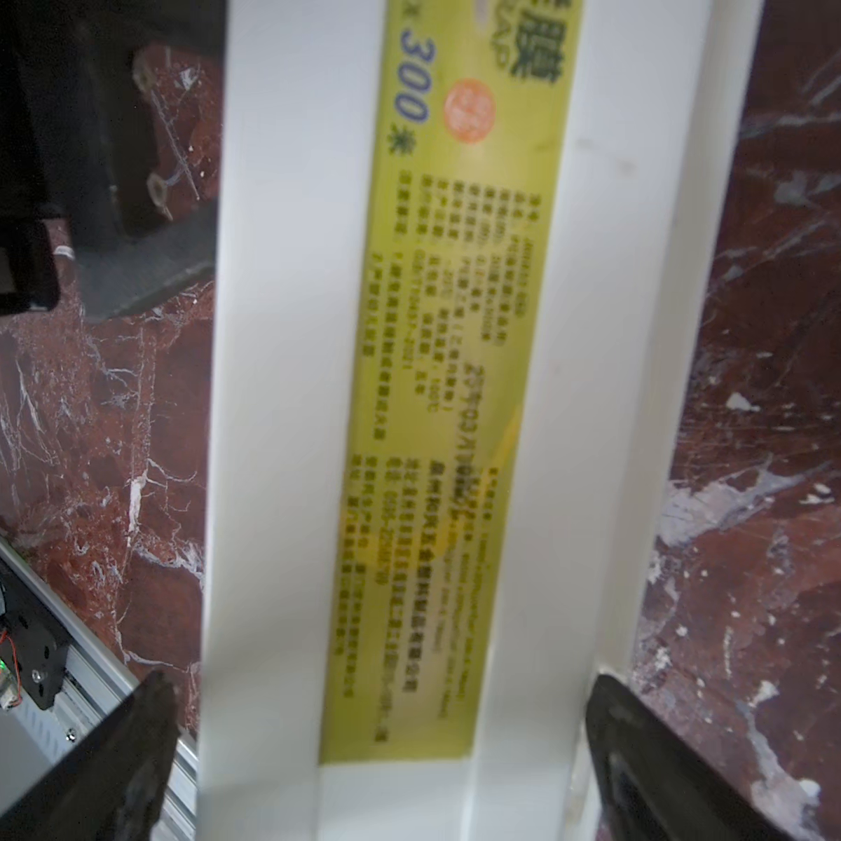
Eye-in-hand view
For the jaws to reach the yellow-green label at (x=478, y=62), they need to travel 1.4 centimetres right, 10.1 centimetres up and 2.0 centimetres forward.
